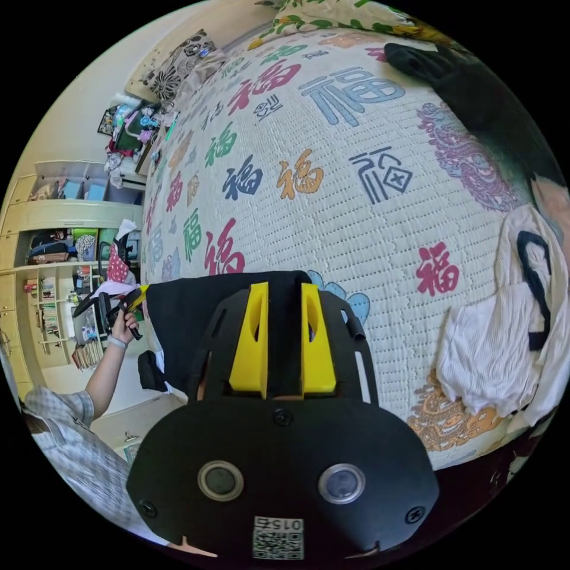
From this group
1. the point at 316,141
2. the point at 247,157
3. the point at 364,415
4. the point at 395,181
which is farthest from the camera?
the point at 247,157

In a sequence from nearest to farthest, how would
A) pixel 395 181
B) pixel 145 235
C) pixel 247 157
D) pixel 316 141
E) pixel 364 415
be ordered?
1. pixel 364 415
2. pixel 395 181
3. pixel 316 141
4. pixel 247 157
5. pixel 145 235

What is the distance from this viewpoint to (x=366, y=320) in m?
0.158

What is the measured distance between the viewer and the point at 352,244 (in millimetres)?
160

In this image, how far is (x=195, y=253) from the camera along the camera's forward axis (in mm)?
315

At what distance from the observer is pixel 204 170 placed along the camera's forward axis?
290mm

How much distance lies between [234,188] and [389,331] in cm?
29.5

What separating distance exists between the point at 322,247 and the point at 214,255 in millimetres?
190

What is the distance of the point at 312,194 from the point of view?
176mm

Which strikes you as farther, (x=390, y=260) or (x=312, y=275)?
(x=312, y=275)

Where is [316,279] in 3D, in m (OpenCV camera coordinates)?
(0.034, -0.011, 0.184)

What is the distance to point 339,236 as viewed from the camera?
0.166 metres

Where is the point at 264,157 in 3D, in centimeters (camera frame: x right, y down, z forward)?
(-3.1, -19.7, 20.3)

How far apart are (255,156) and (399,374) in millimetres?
353

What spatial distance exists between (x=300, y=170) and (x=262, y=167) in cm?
6.7

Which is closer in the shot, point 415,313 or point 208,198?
point 415,313

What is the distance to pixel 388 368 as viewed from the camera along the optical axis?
14.7 centimetres

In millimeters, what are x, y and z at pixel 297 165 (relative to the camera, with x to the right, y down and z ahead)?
(16, -159, 181)

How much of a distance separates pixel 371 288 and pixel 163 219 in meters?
0.611

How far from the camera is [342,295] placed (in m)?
0.170

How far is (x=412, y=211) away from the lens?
123 millimetres

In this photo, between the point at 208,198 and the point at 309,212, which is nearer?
the point at 309,212

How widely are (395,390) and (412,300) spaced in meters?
0.102
